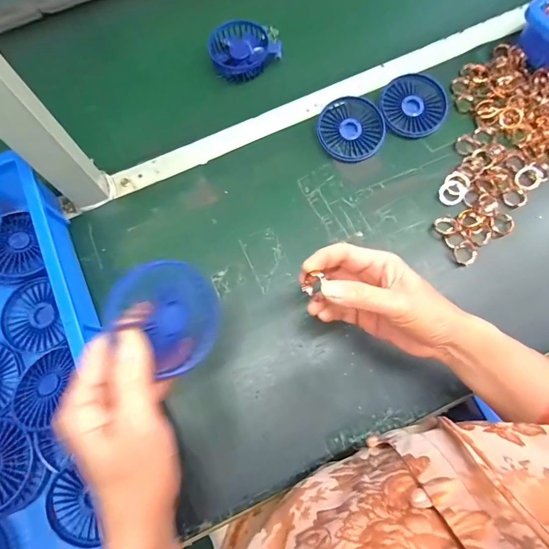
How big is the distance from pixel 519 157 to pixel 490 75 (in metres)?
0.125

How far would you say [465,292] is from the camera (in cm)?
48.7

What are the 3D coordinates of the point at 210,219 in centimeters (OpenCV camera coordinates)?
(-8.2, -7.0, 45.8)

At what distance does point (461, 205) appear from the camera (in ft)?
1.460

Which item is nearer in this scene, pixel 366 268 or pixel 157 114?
pixel 366 268

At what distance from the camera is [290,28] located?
0.798 m

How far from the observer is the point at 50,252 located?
368 millimetres

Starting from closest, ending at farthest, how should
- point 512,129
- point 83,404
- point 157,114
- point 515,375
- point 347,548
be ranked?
1. point 347,548
2. point 83,404
3. point 515,375
4. point 512,129
5. point 157,114

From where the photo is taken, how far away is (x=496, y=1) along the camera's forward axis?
622mm

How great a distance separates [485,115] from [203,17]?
2.144ft

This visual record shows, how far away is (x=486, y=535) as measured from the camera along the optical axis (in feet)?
0.629

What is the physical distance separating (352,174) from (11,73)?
37.0cm

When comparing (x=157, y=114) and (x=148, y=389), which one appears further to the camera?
(x=157, y=114)

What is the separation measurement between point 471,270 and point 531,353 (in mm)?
195

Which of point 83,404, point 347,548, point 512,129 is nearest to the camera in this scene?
point 347,548

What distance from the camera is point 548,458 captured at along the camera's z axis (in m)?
0.244

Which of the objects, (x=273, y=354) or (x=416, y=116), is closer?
(x=273, y=354)

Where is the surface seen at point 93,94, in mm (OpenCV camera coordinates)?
(-405, -404, 806)

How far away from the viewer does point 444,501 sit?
21.2cm

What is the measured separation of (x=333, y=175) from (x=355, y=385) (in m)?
0.262

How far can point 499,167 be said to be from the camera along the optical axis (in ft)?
1.478

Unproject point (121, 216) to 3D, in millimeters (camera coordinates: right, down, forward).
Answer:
(-193, -73, 455)

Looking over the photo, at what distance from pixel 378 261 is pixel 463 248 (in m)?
0.175
